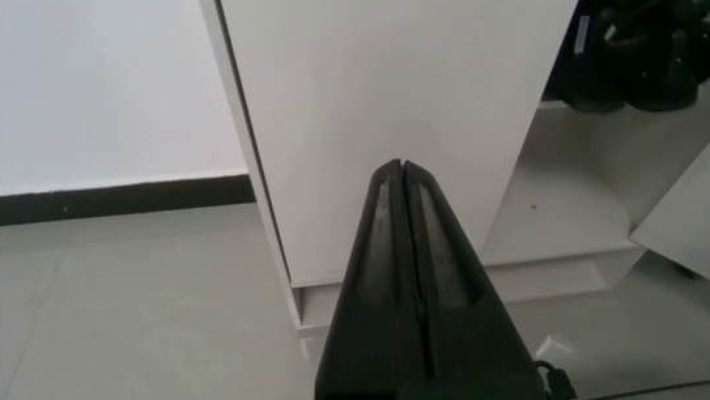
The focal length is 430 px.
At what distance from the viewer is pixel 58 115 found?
0.54m

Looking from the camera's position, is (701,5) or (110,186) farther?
(110,186)

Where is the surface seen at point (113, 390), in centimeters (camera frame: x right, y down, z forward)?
(-29.8, 23.4, 53.3)

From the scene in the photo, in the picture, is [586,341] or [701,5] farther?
[586,341]

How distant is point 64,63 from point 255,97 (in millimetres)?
363

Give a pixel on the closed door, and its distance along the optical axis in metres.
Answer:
(382,71), 0.271 metres

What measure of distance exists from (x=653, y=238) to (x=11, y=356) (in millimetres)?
805

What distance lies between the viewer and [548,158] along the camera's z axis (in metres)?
0.57

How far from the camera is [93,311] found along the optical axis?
1.927 feet

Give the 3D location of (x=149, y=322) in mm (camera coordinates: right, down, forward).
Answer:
(-275, 163, 579)

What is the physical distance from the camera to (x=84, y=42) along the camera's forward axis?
0.48 meters

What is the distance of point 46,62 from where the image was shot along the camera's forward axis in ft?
1.61

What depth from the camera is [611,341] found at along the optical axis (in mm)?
565

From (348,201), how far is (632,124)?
0.37m

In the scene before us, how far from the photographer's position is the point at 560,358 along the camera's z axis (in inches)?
21.77

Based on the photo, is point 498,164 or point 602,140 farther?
point 602,140

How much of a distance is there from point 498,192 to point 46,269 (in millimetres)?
629

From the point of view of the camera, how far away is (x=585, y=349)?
0.56 m
